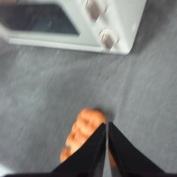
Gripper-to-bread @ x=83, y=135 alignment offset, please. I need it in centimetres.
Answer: Move the gripper 4.2cm to the left and 11.4cm down.
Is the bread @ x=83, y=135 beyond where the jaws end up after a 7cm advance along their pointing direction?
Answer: yes
